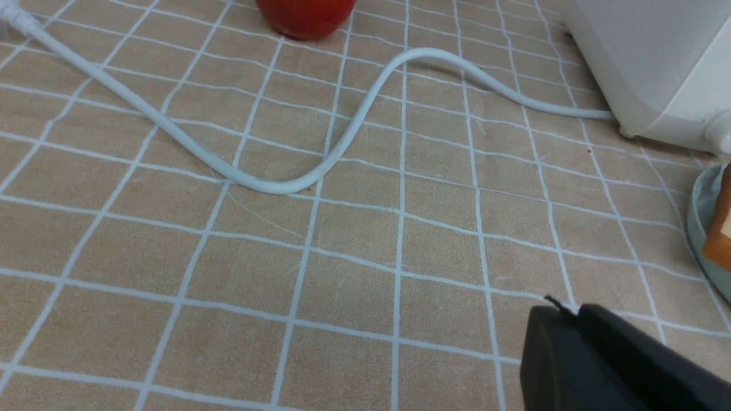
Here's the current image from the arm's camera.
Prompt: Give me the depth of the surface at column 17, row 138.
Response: 25.0 cm.

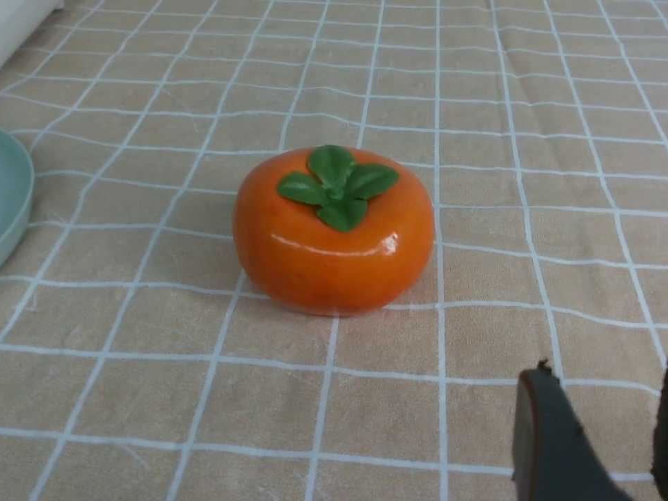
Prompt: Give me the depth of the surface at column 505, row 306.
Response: 29.0 cm.

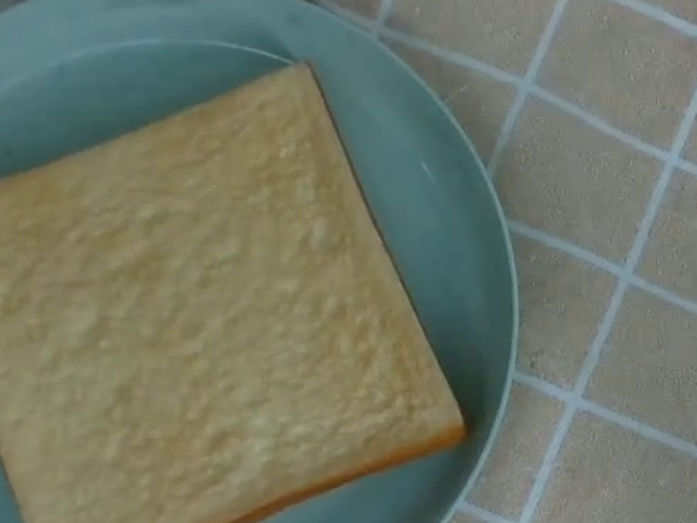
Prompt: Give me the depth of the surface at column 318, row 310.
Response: 33.4 cm.

